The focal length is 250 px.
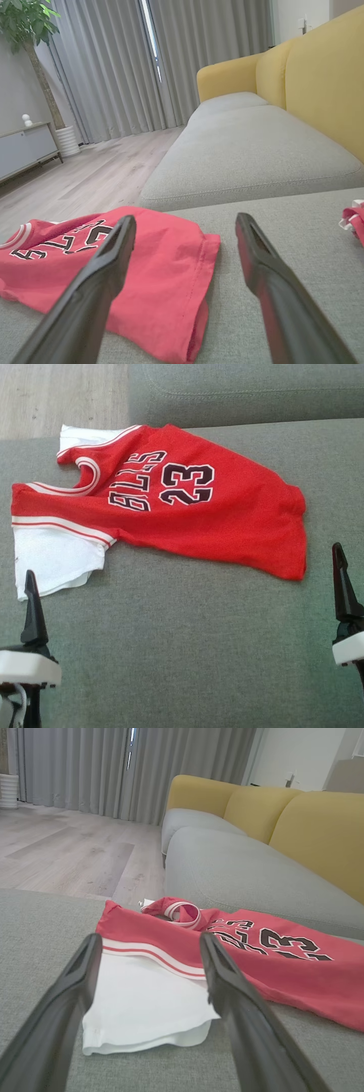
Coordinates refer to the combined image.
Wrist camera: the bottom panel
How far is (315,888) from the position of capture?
31.34 inches

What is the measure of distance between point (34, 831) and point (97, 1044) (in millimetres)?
2315

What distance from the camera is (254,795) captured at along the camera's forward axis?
198.0 cm

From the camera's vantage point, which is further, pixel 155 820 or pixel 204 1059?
pixel 155 820

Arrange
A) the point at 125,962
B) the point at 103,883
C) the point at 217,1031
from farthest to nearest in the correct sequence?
the point at 103,883 → the point at 125,962 → the point at 217,1031

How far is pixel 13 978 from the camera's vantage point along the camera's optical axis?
207 mm

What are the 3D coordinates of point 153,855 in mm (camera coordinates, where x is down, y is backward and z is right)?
(-457, -2080, -236)

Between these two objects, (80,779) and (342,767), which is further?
(80,779)

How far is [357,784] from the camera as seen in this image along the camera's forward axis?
4.791ft

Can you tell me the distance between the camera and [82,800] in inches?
127.22

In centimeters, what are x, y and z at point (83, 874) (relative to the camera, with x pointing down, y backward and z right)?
(-21.4, -141.1, -57.5)

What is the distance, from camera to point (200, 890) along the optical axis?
0.668 meters

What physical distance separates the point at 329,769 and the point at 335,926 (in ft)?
4.843

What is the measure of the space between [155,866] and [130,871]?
0.255m

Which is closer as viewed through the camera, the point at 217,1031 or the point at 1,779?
the point at 217,1031

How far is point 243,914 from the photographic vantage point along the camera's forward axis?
0.460m

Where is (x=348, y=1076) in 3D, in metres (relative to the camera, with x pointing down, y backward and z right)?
(0.134, -0.203, 0.134)

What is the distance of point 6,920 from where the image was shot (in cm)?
28.5

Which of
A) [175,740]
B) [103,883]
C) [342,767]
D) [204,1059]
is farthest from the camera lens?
[175,740]

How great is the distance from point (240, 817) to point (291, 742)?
0.790 m

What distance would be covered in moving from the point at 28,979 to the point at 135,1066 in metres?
0.126

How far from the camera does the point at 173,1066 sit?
173 millimetres

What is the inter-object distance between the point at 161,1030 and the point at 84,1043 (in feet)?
0.196
